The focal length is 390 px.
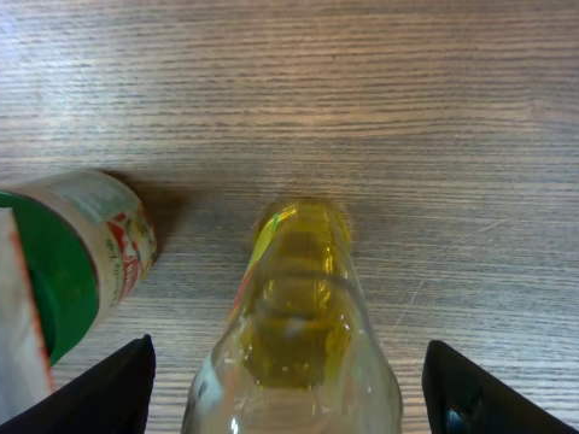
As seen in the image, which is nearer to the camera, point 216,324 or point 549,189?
point 549,189

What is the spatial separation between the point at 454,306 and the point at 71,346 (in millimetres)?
173

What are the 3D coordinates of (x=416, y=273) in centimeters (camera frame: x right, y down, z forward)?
(6.4, 2.8, 19.7)

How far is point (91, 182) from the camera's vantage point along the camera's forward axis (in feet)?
0.553

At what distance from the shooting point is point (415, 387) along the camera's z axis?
21.4 cm

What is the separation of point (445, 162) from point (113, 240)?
0.149 meters

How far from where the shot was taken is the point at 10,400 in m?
0.104

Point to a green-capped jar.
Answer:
(70,271)

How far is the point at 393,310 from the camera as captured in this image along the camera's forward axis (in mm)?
203

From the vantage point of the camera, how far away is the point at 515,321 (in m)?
0.201

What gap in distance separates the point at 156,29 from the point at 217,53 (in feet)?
0.097

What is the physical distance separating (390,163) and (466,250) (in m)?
0.058

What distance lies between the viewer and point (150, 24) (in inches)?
6.87

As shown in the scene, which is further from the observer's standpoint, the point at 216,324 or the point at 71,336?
the point at 216,324

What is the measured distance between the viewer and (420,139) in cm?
18.1

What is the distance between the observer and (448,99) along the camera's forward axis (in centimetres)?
17.6

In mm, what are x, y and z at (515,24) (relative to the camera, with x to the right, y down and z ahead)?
(97, -83, 167)

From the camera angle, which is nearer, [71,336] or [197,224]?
[71,336]
